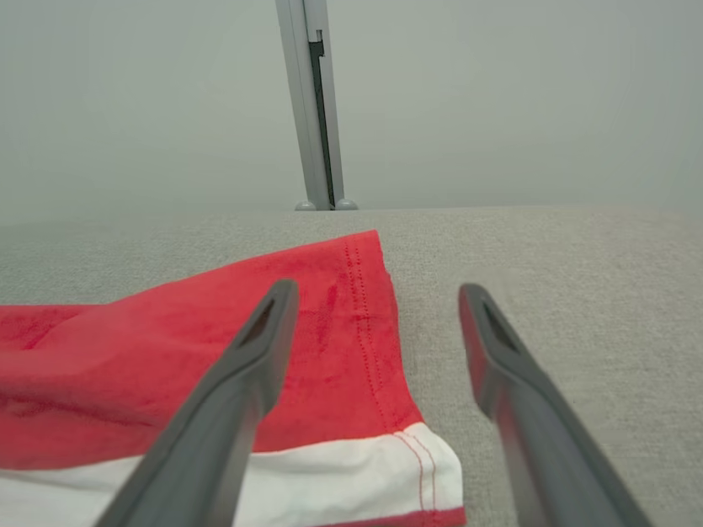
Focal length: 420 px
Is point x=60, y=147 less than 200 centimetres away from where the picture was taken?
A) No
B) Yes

B

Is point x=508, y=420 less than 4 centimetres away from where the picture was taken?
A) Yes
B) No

B

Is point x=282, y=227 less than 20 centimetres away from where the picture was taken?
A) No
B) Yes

A

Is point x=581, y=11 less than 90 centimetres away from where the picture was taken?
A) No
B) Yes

B

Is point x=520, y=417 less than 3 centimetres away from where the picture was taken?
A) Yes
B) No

B

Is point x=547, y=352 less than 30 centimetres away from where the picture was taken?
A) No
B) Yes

B

